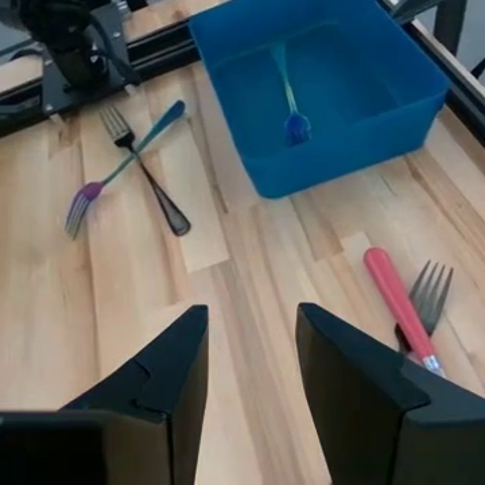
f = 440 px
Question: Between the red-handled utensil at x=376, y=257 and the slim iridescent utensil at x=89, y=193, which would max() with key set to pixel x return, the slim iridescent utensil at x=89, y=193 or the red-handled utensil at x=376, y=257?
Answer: the red-handled utensil

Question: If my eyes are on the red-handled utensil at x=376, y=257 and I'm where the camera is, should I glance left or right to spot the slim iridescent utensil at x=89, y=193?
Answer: left

